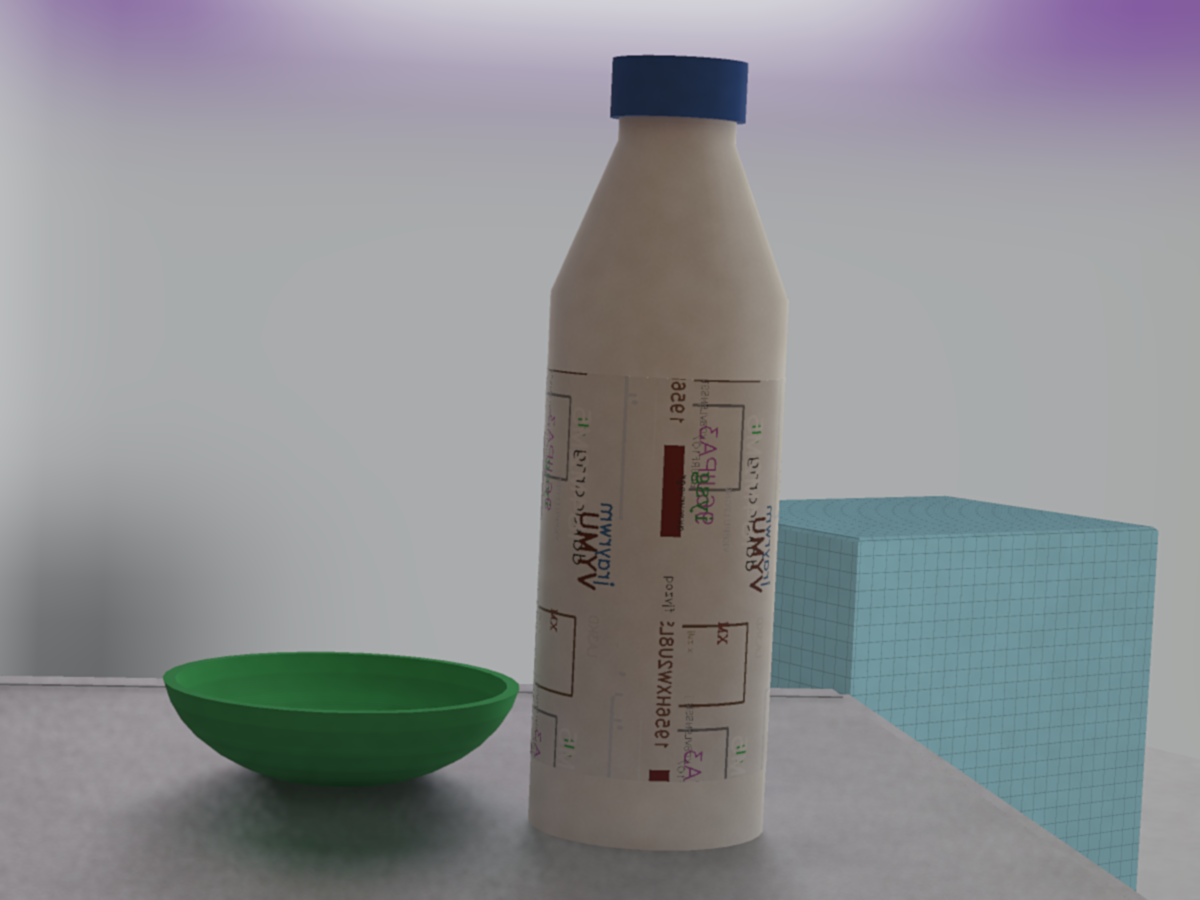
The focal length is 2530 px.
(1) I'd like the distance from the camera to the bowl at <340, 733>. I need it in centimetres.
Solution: Approximately 56.8 cm
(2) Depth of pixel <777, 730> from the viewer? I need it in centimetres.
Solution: Approximately 68.8 cm
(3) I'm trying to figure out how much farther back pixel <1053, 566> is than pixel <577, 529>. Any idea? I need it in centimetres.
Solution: Approximately 195.8 cm
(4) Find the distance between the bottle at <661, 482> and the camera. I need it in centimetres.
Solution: Approximately 53.6 cm
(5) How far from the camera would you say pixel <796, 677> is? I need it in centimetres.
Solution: Approximately 242.5 cm
